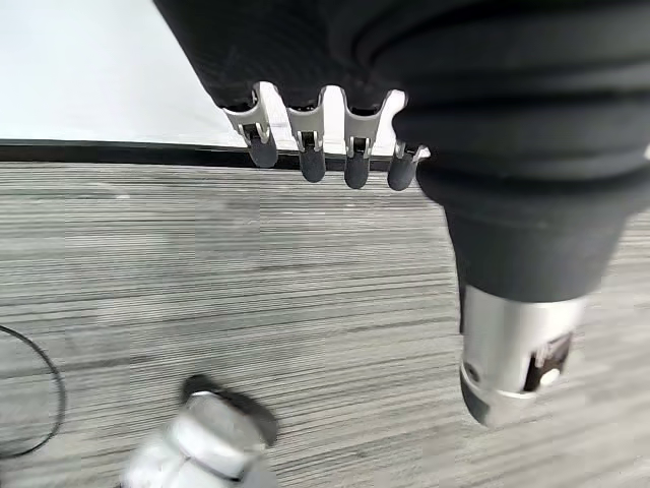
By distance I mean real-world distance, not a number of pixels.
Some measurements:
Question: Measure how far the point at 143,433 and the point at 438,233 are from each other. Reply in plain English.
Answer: Roughly 661 mm in a straight line.

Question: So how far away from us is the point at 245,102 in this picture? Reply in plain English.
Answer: Depth: 107 mm.

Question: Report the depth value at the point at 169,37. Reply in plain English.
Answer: 304 mm from the camera.

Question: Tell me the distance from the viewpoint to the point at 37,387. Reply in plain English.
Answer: That's 469 mm.

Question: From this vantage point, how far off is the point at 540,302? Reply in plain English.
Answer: 61 mm.

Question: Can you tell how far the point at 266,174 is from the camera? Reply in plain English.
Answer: About 599 mm from the camera.

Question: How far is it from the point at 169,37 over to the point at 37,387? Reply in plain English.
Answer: My estimate is 526 mm.

